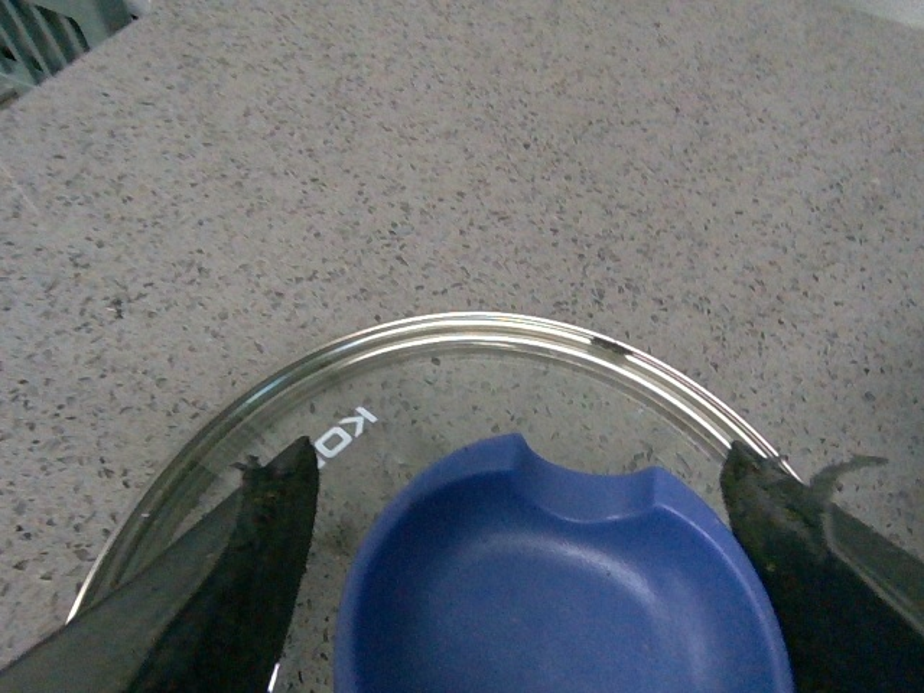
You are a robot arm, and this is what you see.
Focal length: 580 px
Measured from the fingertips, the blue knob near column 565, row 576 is 1.0 in away.
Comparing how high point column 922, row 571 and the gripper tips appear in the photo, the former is lower.
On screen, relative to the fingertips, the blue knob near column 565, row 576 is lower.
